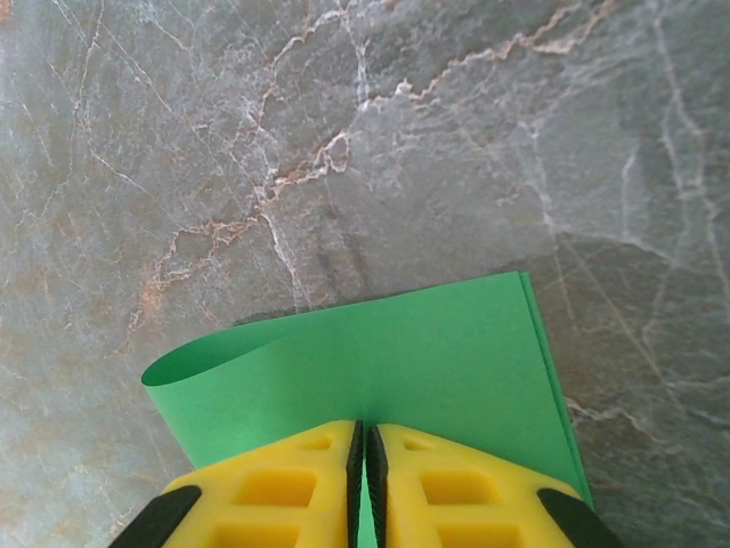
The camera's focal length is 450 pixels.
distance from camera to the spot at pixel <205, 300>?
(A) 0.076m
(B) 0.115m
B
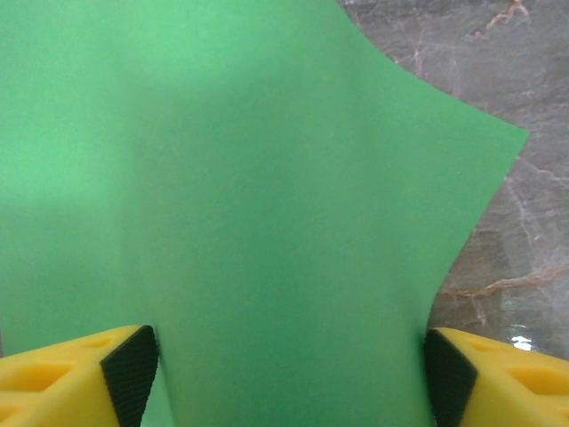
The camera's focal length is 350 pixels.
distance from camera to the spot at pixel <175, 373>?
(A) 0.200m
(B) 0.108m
B
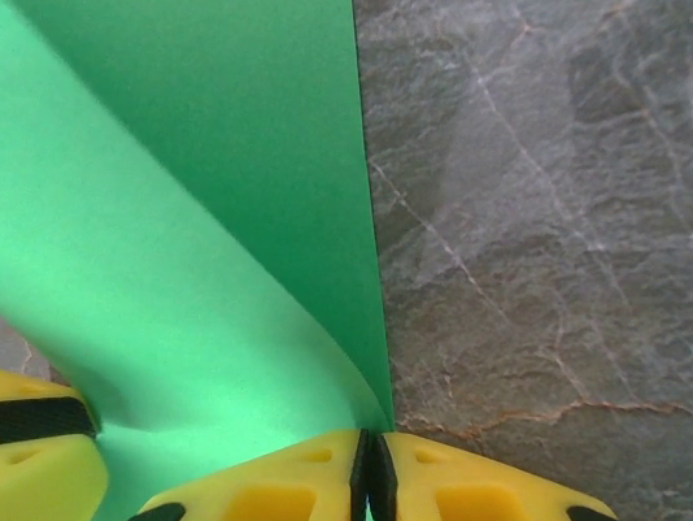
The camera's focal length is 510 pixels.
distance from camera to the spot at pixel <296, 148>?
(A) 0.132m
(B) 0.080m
B
